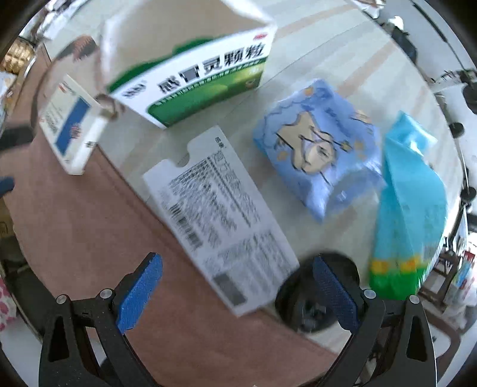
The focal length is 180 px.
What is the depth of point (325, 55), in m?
0.142
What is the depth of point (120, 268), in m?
0.168
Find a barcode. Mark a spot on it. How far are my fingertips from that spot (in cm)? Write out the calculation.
Where the fingertips would meet: at (237, 252), depth ≈ 12.9 cm
Barcode: at (178, 216), depth ≈ 16.1 cm
Ahead = object depth - fingertip depth = 16.1 - 12.9 = 3.2 cm
Right of the fingertips ≈ -5.4 cm
Down from the fingertips ≈ -2.2 cm
Distance = √(ahead² + right² + down²) = √(3.2² + (-5.4)² + (-2.2)²) = 6.7 cm
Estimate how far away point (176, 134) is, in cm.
15.3
